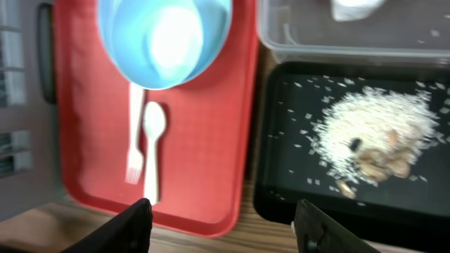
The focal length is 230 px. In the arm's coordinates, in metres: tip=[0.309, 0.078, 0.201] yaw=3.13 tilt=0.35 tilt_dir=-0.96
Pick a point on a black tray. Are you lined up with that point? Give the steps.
Black tray: at (402, 218)
Going straight down, the gripper lands at: (257, 131)
Error right in the image ≈ 0.175 m
Error up in the image ≈ -0.098 m
Image right, in the arm's axes = (cos(yaw), sin(yaw)) = (cos(3.13), sin(3.13)) = (-1.000, 0.012)
Image up, in the arm's axes = (-sin(yaw), cos(yaw)) = (-0.012, -1.000)
Move = error right × image right + error up × image up = 0.175 × (-1.000, 0.012) + (-0.098) × (-0.012, -1.000) = (-0.174, 0.100) m
Target = tip + move = (0.309, 0.078) + (-0.174, 0.100) = (0.135, 0.178) m
Length of the move = √((-0.174)² + 0.100²) = 0.201 m
Lined up (within 0.02 m)? 0.201 ≥ 0.02, so no
